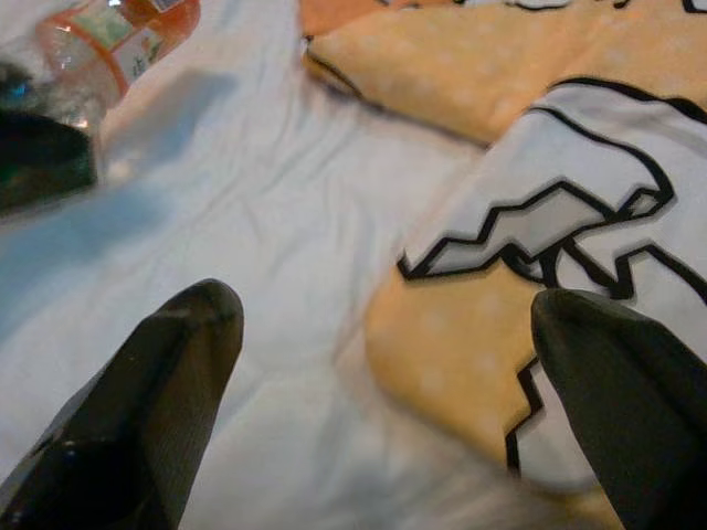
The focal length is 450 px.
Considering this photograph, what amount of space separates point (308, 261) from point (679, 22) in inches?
9.66

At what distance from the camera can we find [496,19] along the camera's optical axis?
0.321 m

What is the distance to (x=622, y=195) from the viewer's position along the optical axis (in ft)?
0.702

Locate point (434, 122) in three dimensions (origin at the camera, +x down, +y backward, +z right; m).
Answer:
(-0.092, -0.295, 0.056)

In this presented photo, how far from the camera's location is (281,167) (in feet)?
0.958

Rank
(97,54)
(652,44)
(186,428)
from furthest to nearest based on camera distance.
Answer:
(97,54)
(652,44)
(186,428)

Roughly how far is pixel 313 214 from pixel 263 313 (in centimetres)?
6.7

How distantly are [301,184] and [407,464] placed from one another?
17.1 centimetres

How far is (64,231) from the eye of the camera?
0.878ft

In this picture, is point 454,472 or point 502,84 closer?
point 454,472

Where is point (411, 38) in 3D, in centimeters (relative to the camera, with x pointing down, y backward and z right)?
(-15.3, -30.5, 4.2)

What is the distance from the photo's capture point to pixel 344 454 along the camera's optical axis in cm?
21.8

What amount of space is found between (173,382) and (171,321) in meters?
0.013

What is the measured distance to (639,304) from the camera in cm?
20.1

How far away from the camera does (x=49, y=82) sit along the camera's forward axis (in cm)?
27.2

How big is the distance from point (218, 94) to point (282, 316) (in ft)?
0.687

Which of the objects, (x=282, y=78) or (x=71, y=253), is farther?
(x=282, y=78)

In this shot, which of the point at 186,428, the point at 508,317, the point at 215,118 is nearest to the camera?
the point at 186,428

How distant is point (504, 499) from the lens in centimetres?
22.5

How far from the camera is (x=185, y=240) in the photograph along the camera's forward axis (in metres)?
0.261

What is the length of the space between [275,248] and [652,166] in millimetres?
198

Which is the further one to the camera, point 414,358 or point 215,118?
point 215,118

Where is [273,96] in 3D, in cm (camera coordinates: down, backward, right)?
(-12.6, -34.1, -5.9)
